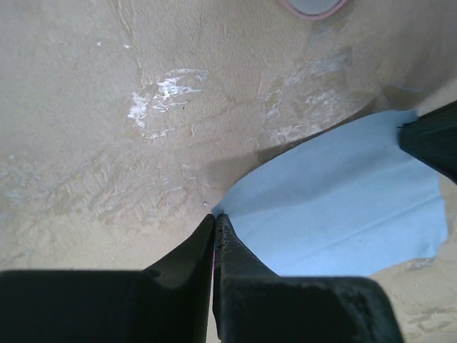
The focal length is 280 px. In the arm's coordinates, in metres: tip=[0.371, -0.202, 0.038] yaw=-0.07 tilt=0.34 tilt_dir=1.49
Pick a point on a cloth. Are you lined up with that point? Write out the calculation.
Cloth: pixel (343, 205)
Spot straight below the gripper: (218, 196)
Error right in the image ≈ 0.076 m
Error up in the image ≈ -0.004 m
Image right, in the arm's axes = (cos(yaw), sin(yaw)) = (cos(-0.07), sin(-0.07)) = (0.998, -0.070)
Image up, in the arm's axes = (-sin(yaw), cos(yaw)) = (0.070, 0.998)
Move = error right × image right + error up × image up = 0.076 × (0.998, -0.070) + (-0.004) × (0.070, 0.998) = (0.076, -0.009) m
Target = tip + move = (0.371, -0.202) + (0.076, -0.009) = (0.447, -0.211) m
Length of the move = √(0.076² + (-0.009)²) = 0.077 m
Lined up (within 0.02 m)? 0.077 ≥ 0.02, so no
